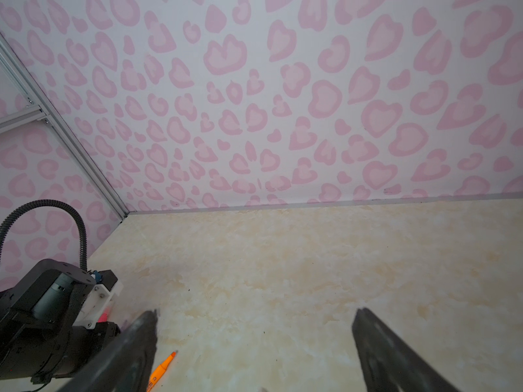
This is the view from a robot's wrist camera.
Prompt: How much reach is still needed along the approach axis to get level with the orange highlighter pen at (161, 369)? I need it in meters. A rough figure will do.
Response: Roughly 0.15 m

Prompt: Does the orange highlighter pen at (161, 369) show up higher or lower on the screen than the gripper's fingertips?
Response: Lower

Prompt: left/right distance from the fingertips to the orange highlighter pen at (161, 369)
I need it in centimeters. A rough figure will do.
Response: Left: 16 cm

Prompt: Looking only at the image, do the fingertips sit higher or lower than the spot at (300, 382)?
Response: Higher

